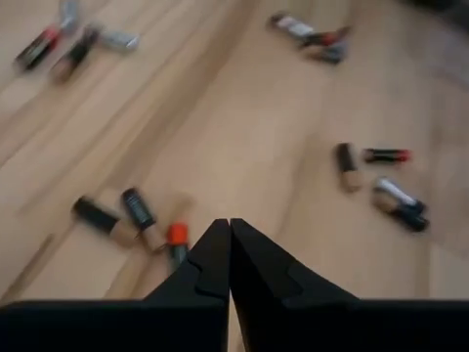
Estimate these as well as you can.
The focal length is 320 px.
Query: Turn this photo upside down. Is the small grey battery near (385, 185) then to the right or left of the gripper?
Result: Left.
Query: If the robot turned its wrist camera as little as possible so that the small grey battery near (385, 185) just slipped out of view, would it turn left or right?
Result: Left.
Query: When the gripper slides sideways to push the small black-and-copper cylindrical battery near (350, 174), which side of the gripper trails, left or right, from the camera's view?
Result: Left.
